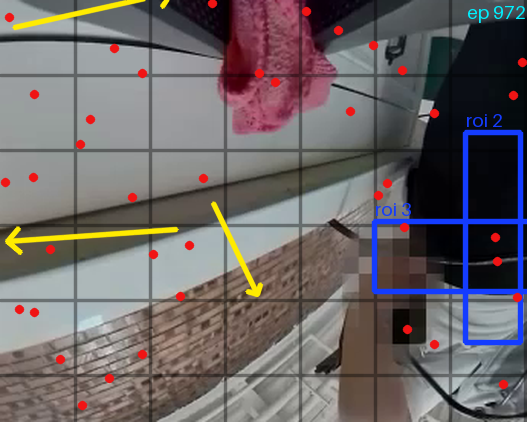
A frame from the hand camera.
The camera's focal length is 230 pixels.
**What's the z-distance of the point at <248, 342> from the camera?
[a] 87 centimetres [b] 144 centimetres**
b

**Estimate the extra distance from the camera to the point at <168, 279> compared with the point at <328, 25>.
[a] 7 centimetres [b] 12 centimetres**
a

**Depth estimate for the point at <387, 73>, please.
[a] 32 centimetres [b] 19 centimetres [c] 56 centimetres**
a

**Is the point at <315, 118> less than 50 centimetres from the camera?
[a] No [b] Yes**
b

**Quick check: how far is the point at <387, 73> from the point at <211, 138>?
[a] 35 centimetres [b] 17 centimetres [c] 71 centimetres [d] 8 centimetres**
a

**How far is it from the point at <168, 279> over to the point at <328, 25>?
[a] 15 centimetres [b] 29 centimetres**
a

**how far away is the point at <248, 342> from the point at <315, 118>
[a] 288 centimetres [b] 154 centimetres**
b

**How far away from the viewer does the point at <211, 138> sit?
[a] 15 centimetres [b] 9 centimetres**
a

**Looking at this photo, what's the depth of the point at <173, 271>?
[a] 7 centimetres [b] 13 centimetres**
b

